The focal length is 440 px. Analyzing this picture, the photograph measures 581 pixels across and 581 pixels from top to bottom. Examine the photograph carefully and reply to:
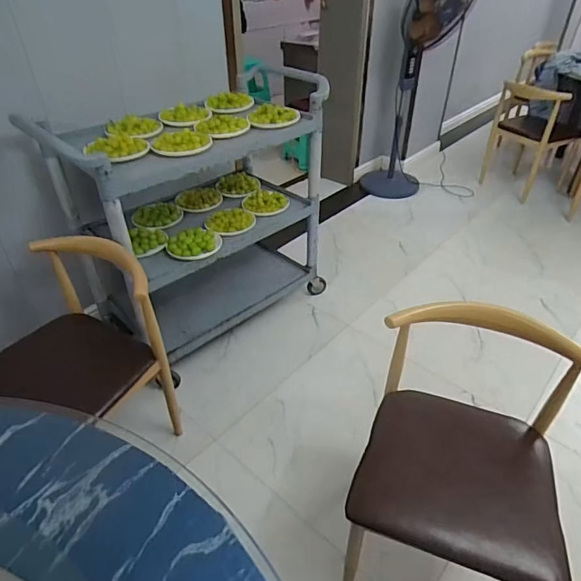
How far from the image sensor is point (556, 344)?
0.96 meters

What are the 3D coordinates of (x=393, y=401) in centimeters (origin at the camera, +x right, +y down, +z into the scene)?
(28.0, 29.9, 119.4)

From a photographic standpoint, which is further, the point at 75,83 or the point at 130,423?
the point at 75,83

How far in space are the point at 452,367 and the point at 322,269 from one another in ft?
2.88

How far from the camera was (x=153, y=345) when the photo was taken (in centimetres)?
132.5

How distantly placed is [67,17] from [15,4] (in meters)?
0.18

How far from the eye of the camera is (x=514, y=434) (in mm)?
1127

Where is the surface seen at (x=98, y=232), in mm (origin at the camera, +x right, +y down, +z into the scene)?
(-819, -249, 1881)

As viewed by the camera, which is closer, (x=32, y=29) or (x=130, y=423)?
(x=130, y=423)

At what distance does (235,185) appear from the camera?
6.442 ft

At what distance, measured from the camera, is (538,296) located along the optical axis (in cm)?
219.1

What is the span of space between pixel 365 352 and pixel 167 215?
1002 mm

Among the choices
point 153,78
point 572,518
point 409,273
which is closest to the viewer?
point 572,518

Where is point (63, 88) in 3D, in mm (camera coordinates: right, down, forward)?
(-862, -768, 1678)

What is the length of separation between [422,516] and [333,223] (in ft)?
6.54

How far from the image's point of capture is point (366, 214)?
9.118ft

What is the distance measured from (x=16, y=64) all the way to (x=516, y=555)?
6.633 ft

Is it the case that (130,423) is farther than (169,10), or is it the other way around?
(169,10)

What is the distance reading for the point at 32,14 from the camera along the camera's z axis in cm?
154.6

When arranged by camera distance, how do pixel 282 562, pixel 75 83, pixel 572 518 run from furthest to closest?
1. pixel 75 83
2. pixel 572 518
3. pixel 282 562

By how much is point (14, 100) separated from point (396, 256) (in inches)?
74.62

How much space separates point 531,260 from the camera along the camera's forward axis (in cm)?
238.7

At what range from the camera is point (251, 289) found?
6.503ft
